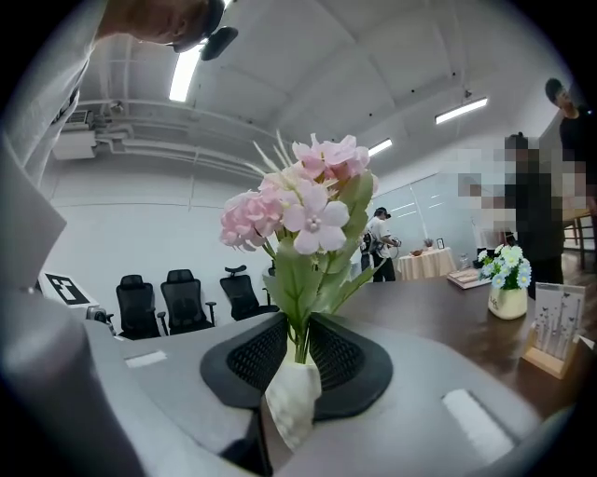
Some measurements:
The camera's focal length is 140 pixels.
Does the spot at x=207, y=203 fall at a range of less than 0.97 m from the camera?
Nope

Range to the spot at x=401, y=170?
About 2.82 m

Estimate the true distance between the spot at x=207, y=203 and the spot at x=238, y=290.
About 1.50 m

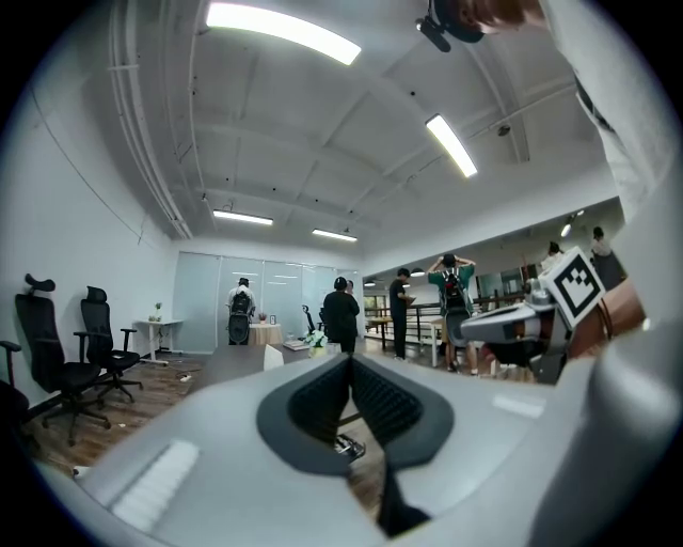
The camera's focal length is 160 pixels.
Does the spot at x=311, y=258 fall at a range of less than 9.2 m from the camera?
Yep

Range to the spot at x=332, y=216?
About 4.11 m

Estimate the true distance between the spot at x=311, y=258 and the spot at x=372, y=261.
About 2.02 m

